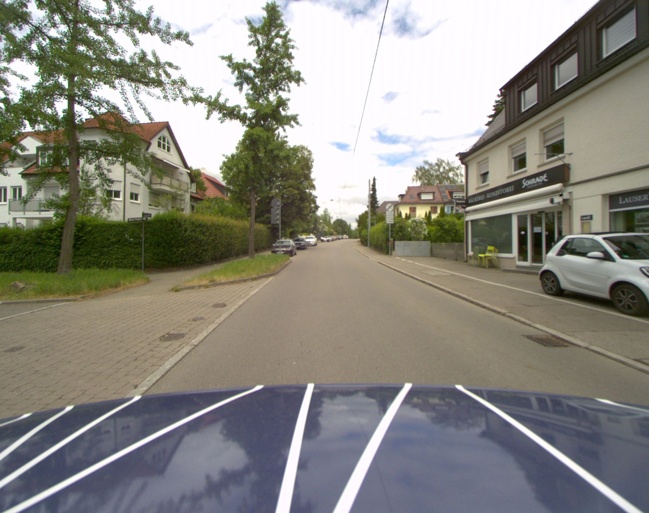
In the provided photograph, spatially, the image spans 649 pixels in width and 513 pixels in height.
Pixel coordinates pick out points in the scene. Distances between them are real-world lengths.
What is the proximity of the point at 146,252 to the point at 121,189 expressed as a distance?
9725 millimetres

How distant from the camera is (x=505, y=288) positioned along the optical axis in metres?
9.87

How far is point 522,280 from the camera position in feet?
36.7

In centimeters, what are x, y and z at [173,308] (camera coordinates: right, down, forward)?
(-374, 126, 701)

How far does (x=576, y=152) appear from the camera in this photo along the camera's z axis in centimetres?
1001

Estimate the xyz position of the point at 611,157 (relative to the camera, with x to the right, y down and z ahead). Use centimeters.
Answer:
(850, -297, 884)

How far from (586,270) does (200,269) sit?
48.3 feet

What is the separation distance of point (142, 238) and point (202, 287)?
6274mm

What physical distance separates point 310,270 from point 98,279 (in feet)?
28.0

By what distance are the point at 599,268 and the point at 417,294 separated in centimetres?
424

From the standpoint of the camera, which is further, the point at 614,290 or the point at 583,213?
the point at 583,213

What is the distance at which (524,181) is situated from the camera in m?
12.4

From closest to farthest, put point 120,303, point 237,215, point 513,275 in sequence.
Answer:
point 120,303
point 513,275
point 237,215

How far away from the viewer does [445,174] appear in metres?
66.5

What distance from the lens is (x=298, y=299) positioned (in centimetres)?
808

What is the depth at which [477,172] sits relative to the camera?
1622cm

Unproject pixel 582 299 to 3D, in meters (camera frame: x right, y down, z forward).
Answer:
(5.61, 0.91, 6.64)

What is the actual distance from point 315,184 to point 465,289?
87.3 feet

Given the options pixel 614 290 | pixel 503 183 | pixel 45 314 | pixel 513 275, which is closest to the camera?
pixel 614 290

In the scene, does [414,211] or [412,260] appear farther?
[414,211]

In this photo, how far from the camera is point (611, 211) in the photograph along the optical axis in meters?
9.10

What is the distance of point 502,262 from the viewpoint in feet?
45.6

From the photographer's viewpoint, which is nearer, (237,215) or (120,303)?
(120,303)
